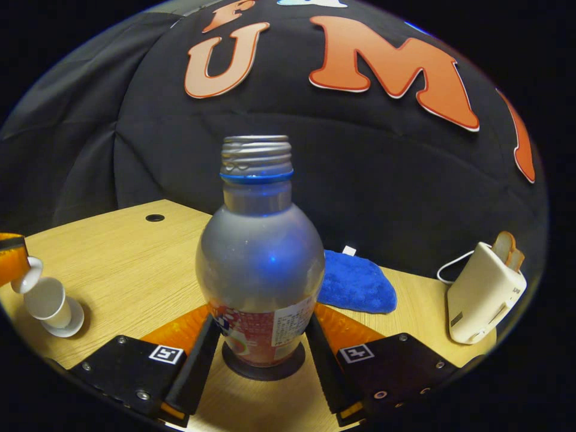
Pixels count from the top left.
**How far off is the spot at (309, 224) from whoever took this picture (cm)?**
9 cm

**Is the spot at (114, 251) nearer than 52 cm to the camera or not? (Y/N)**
Y

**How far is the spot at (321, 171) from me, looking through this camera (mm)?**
357 mm

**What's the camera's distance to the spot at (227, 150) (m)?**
0.07 m

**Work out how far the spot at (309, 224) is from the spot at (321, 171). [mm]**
291 mm

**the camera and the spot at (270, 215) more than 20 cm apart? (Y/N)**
N

